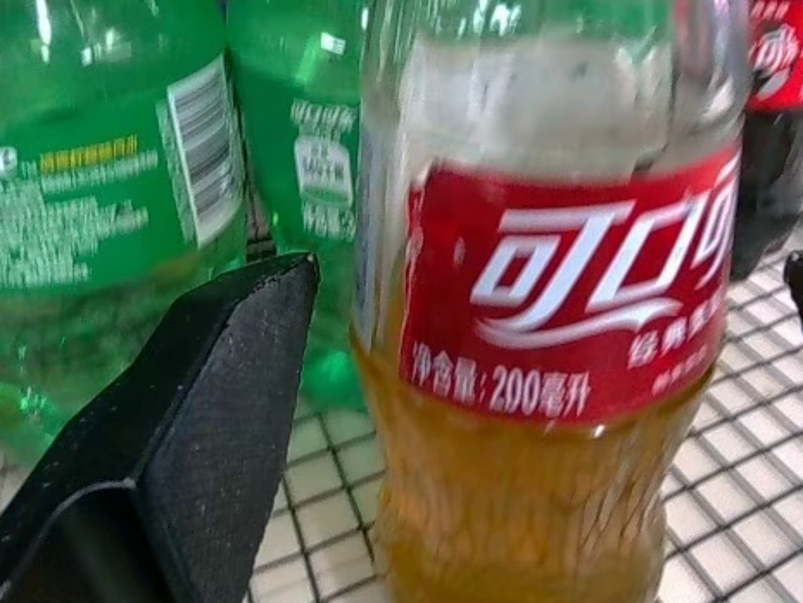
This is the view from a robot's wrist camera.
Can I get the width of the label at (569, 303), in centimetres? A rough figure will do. 4 centimetres
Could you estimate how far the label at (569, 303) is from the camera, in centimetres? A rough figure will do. 8 centimetres
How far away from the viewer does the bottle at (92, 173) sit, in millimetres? 112 millimetres
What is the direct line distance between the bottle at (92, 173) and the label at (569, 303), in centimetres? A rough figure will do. 8 centimetres
